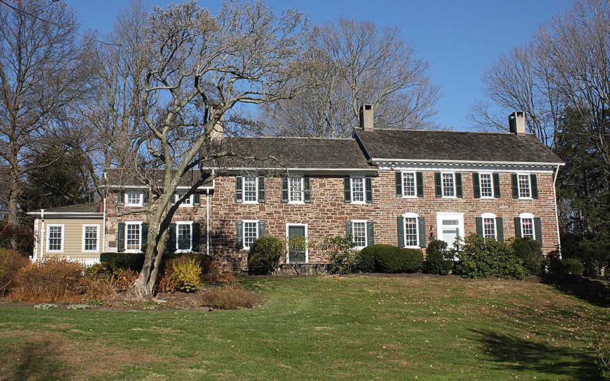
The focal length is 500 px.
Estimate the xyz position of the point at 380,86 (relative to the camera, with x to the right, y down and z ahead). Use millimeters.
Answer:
(5275, -7323, 35031)

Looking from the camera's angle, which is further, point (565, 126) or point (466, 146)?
point (565, 126)

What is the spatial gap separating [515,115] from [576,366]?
73.9 ft

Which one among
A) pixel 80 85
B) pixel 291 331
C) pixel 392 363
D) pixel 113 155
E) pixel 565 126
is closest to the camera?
pixel 392 363

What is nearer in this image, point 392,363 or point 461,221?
point 392,363

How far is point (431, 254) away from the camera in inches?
856

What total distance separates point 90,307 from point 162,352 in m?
4.81

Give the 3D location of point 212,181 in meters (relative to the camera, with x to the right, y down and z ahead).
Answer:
(-4.24, -0.39, 22.91)

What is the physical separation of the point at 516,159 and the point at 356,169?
28.8ft

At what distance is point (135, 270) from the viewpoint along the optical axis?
20.4m

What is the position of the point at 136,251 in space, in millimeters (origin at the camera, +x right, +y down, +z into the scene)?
(-7812, 2810, 23156)

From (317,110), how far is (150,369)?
28523 mm

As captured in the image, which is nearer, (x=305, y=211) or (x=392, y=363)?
(x=392, y=363)

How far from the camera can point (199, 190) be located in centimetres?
2261

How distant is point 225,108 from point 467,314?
943cm

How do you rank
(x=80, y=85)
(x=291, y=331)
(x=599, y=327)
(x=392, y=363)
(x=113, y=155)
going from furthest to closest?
(x=80, y=85)
(x=113, y=155)
(x=599, y=327)
(x=291, y=331)
(x=392, y=363)

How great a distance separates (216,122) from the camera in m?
14.6

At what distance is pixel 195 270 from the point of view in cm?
1571

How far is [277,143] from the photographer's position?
25203 mm

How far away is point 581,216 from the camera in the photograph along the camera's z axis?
103 ft

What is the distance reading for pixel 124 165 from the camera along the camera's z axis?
14203 mm

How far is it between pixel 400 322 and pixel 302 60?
26.0 feet

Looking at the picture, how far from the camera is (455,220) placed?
24906 millimetres
